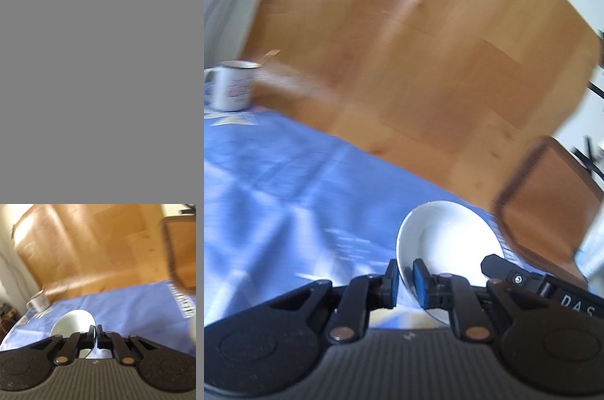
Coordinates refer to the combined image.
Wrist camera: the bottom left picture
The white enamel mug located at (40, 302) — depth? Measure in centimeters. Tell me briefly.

The depth of the white enamel mug located at (40, 302) is 50.5 cm.

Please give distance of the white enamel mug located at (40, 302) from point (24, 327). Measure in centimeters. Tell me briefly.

The distance separating the white enamel mug located at (40, 302) and point (24, 327) is roughly 14.8 cm.

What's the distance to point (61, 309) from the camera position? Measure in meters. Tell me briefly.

Point (61, 309) appears at a camera distance of 0.446 m.

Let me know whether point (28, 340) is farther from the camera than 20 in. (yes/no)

no

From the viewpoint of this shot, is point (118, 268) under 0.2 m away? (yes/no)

no

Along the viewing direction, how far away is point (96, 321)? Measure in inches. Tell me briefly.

In this image, the depth of point (96, 321) is roughly 11.7 in.

